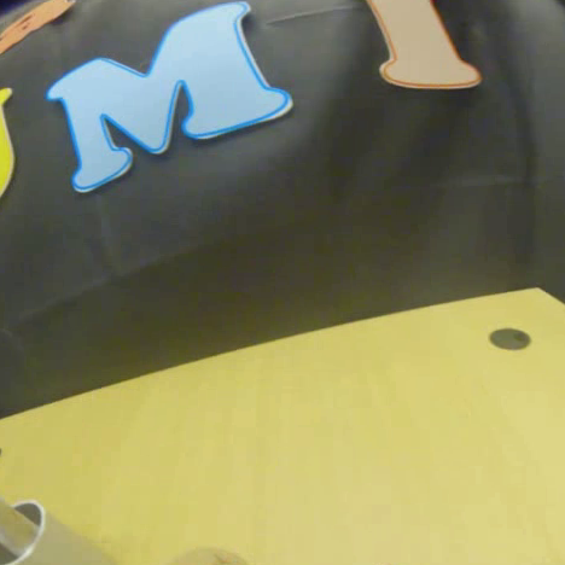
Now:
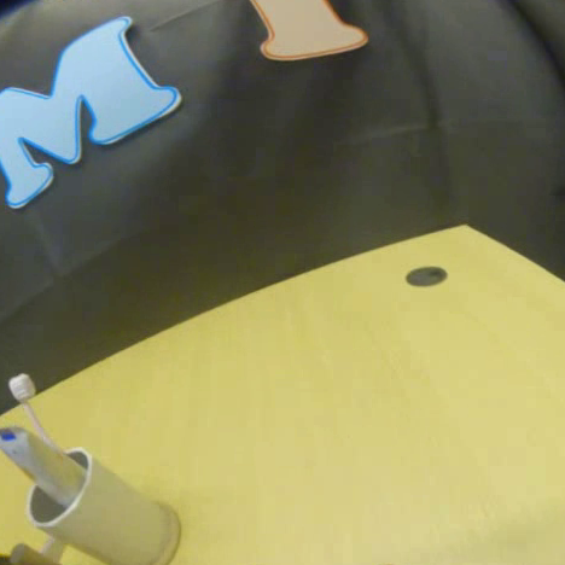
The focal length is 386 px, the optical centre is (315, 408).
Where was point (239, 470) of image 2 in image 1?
[304, 519]
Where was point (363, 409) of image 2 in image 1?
[449, 468]
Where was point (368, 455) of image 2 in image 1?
[455, 518]
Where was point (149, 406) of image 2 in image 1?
[195, 431]
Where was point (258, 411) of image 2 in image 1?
[328, 455]
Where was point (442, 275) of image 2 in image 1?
[526, 340]
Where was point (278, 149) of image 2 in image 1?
[376, 181]
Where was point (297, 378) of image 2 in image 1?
[373, 425]
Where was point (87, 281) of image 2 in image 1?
[145, 286]
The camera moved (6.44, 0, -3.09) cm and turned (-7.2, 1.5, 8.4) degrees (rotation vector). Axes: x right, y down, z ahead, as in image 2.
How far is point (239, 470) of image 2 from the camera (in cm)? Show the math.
In image 1: (304, 519)
Lens distortion: too large to triangulate
Estimated depth ≈ 34.4 cm
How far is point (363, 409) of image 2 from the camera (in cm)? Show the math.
In image 1: (449, 468)
Lens distortion: too large to triangulate
Estimated depth ≈ 34.0 cm
